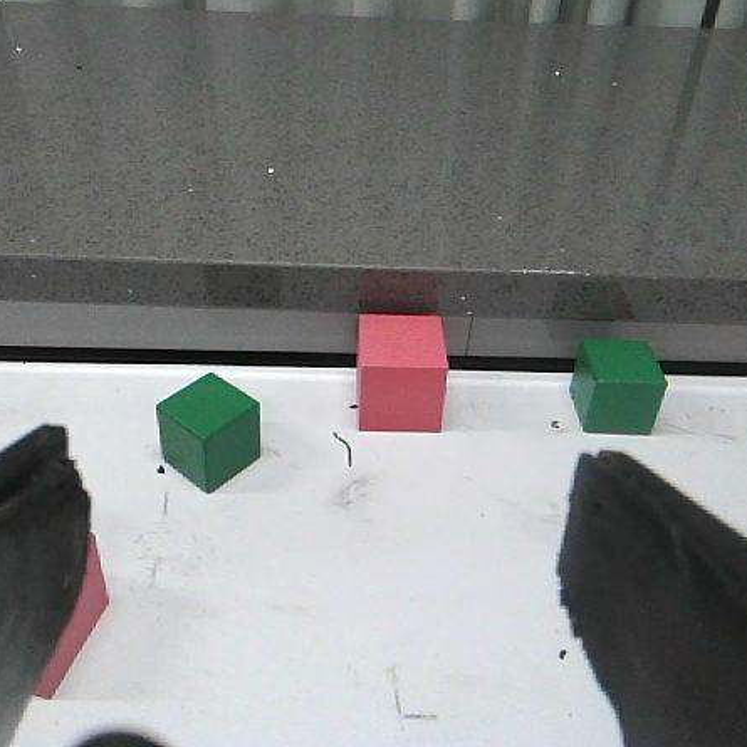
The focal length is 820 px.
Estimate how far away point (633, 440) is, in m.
0.58
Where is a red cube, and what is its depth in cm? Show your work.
Position in the image: (400, 348)
Endpoints: (402, 316), (402, 430)
Apparent size = 430 − 316 = 114 px
Physical size ≈ 8.1 cm
Depth = focal length × physical size / apparent size = 820 × 8.1 / 114 = 58.3 cm
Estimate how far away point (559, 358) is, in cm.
64.1
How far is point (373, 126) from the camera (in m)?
0.80
